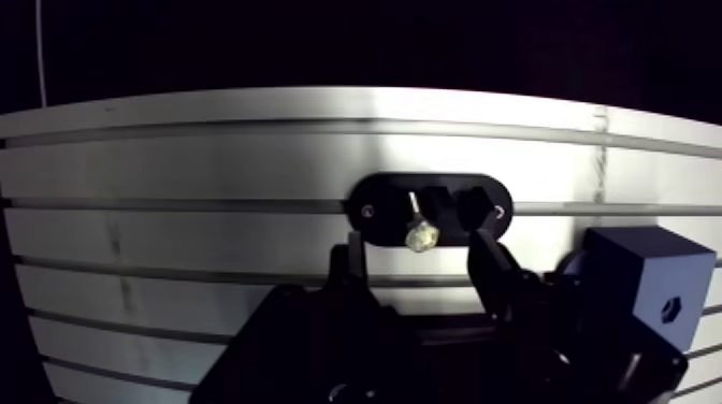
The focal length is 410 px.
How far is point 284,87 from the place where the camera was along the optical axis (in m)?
0.24

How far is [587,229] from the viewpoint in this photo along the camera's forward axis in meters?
0.26

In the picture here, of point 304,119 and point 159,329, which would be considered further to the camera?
point 159,329

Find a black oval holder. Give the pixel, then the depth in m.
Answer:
(377, 199), 0.245 m

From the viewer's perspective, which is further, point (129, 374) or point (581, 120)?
point (129, 374)

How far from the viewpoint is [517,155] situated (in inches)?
9.73

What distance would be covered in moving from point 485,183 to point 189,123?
0.624 ft

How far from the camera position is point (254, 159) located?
0.25 m

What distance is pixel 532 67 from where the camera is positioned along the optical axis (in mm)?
236

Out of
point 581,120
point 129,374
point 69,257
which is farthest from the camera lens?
point 129,374

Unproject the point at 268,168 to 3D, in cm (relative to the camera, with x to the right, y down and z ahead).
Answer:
(-4.8, -2.3, 25.1)

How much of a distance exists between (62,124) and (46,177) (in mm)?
45

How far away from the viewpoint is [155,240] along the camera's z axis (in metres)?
0.26

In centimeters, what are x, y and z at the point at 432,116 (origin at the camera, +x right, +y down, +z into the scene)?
(5.3, -5.4, 24.2)

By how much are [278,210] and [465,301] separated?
0.460 ft

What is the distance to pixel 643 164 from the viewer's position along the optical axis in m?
0.25

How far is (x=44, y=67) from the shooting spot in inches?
9.33

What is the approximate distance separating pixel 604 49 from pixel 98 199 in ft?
1.23

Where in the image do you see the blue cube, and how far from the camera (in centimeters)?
[630,286], 20.2 centimeters
